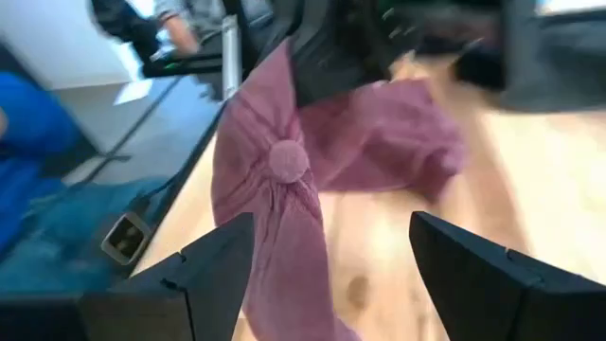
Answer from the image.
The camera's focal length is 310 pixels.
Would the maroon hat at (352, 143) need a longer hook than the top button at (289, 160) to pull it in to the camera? yes
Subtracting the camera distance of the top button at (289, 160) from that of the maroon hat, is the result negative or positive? positive
